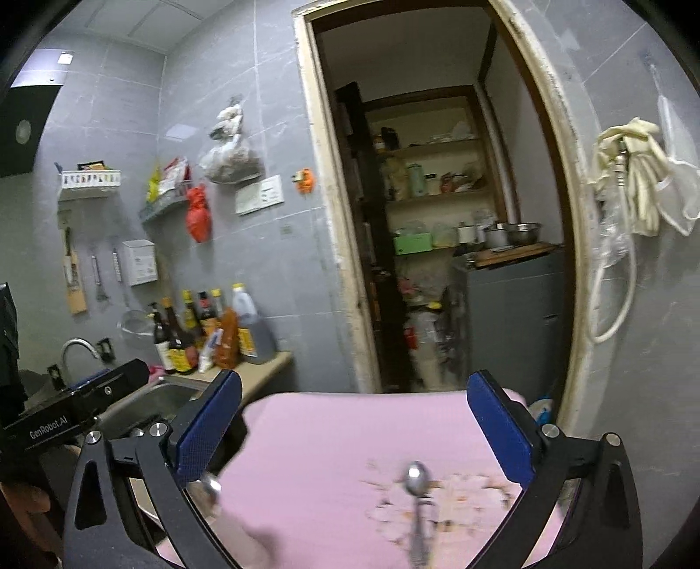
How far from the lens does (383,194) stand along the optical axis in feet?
4.995

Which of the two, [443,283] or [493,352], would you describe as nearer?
[493,352]

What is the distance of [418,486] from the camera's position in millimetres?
287

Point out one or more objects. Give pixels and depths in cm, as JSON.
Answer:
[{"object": "small spoon", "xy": [418, 477], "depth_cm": 29.8}]

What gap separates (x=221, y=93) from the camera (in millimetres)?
694

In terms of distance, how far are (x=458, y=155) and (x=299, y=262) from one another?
1.663m

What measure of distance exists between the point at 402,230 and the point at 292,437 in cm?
173.7

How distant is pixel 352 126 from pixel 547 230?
1.238 meters

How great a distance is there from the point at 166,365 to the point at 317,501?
0.774 metres

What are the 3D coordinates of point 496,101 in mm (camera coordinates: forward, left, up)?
(1185, -920, 1233)

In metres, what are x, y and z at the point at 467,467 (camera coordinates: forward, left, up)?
(0.302, -0.167, -0.247)

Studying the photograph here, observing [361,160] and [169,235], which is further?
[361,160]

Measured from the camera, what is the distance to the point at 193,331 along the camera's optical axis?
834mm

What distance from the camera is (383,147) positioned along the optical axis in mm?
1773

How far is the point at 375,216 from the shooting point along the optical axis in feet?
5.030

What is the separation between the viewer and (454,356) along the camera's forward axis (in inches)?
64.19

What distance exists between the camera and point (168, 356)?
0.761 metres

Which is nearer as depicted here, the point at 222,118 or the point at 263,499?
the point at 263,499
